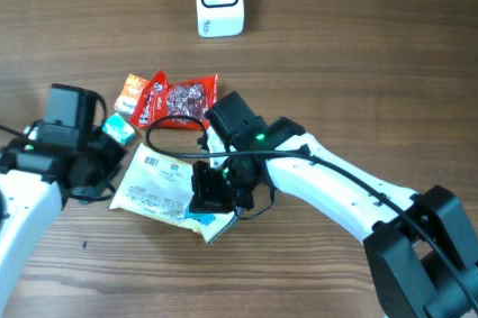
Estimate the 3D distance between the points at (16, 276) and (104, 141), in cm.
27.9
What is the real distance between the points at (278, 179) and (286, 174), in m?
0.02
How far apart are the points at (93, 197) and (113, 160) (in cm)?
6.2
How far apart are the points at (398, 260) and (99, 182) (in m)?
0.43
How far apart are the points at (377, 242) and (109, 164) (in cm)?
40.2
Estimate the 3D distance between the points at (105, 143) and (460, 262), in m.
0.47
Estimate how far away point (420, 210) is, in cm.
47.8
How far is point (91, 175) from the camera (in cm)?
68.4
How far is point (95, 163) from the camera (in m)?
0.68
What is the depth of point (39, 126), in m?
0.61
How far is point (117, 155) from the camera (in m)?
0.72
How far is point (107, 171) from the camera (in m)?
0.73
